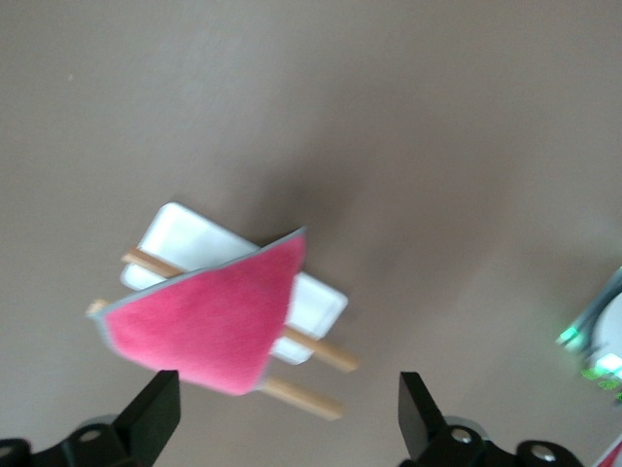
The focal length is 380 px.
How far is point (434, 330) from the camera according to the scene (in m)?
0.512

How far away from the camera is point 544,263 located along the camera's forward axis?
20.10 inches

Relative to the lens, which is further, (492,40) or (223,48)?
(492,40)

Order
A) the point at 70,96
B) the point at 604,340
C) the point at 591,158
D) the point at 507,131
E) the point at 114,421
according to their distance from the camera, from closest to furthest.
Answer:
the point at 114,421 < the point at 70,96 < the point at 507,131 < the point at 591,158 < the point at 604,340

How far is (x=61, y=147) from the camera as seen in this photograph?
14.53 inches

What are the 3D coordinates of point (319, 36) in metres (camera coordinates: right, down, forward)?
(0.005, -0.204, 0.381)

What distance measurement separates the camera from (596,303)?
54.8 centimetres

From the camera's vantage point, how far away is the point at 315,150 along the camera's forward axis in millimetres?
414

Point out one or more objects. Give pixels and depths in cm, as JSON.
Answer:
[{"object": "cloth", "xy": [204, 326], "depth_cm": 30.9}]

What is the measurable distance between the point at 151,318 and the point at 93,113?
0.217m

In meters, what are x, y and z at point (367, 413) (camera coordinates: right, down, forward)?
(0.076, 0.249, 0.533)

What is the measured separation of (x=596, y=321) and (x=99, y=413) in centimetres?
69.9

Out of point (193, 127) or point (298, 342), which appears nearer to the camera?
point (298, 342)

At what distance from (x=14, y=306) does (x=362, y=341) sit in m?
0.404

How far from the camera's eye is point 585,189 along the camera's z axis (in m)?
0.488

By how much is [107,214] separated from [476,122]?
0.424 meters

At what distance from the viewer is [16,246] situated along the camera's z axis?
388 mm

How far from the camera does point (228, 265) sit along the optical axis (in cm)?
35.3
